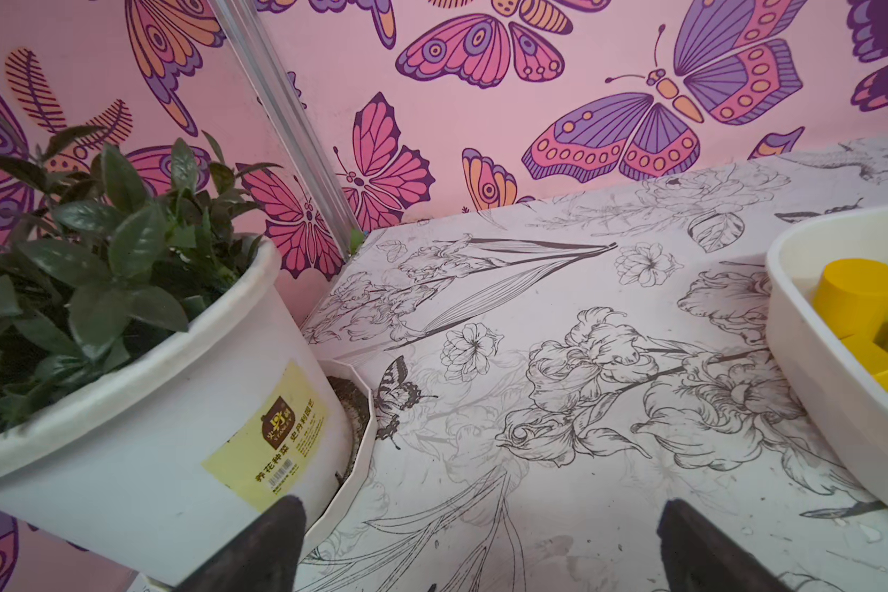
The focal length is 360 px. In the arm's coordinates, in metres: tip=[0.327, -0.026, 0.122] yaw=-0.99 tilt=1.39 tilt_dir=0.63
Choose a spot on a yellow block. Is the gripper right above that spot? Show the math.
Yellow block: pixel (859, 286)
Where the gripper would land: below the picture
Gap right in the picture ≈ 0.183 m
Gap up in the picture ≈ 0.105 m
Picture right, in the arm's axes = (cos(yaw), sin(yaw)) = (cos(-0.99), sin(-0.99)) = (0.549, -0.836)
Picture up, in the arm's axes = (-sin(yaw), cos(yaw)) = (0.836, 0.549)
Move = gap right × picture right + gap up × picture up = 0.183 × (0.549, -0.836) + 0.105 × (0.836, 0.549) = (0.188, -0.095) m
Goal = tip + move = (0.327, -0.026) + (0.188, -0.095) = (0.515, -0.121) m
Length of the move = √(0.188² + (-0.095)²) = 0.211 m
Lined up (within 0.02 m)? 0.211 ≥ 0.02, so no
